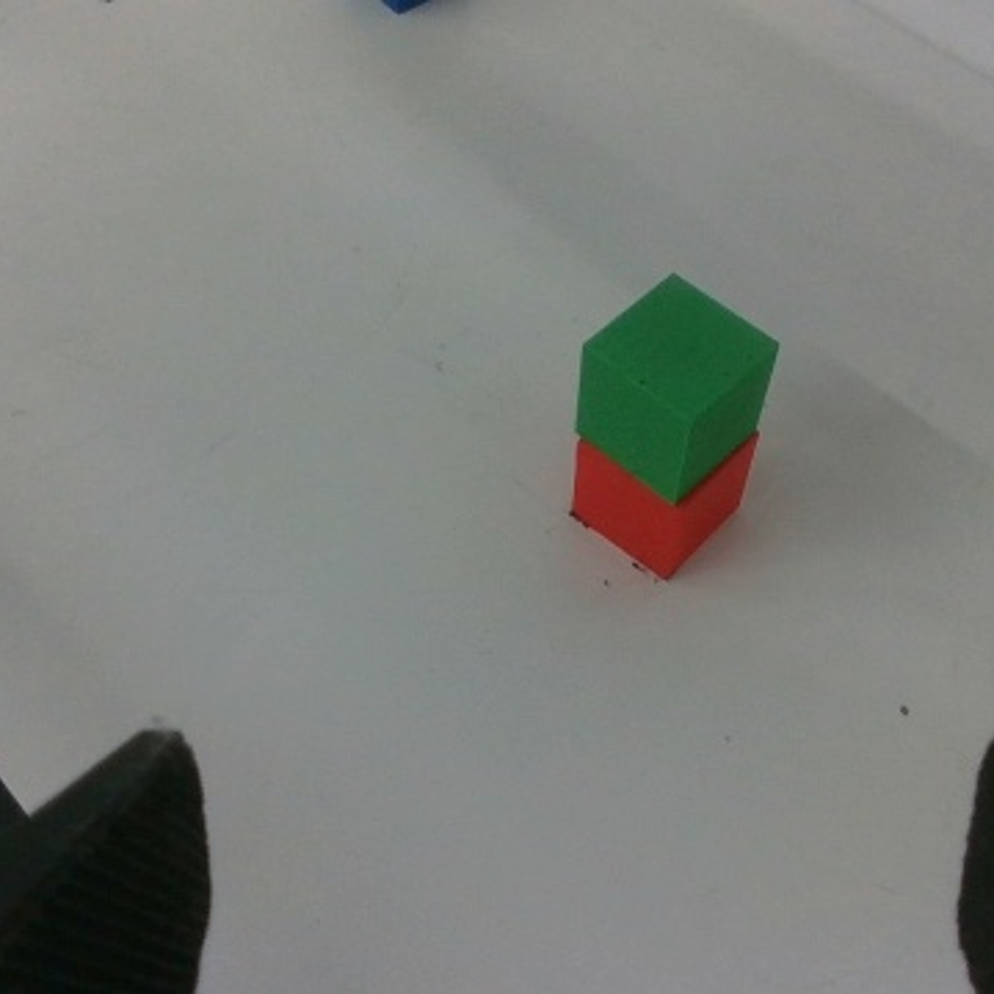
Q: Operator check: the green cube left or right of TCP?
A: Right
Q: What is the depth value of the green cube?
A: 17.0 inches
